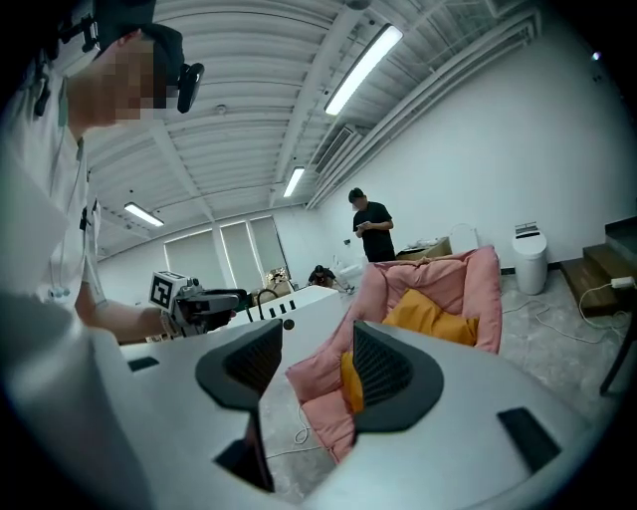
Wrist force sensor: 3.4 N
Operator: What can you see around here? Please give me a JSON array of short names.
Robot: ["people", "pink padded chair", "yellow cushions", "white toilet", "steps", "ceiling lights", "cables", "black gripper jaws", "hand-held device with a square marker"]
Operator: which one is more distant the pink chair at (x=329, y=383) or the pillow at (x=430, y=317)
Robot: The pink chair is further away.
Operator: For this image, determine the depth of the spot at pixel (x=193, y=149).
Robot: It's 1.52 m away.
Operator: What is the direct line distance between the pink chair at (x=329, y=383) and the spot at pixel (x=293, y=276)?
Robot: The distance is about 4.12 m.
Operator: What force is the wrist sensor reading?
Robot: The wrist force sensor reads 3.4 N.
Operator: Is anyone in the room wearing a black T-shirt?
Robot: Yes, someone standing in the background is wearing a black T-shirt.
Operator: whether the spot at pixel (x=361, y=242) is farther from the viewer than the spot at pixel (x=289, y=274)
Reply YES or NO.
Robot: NO.
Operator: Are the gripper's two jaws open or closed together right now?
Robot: The gripper's jaws are open, with a gap between them.
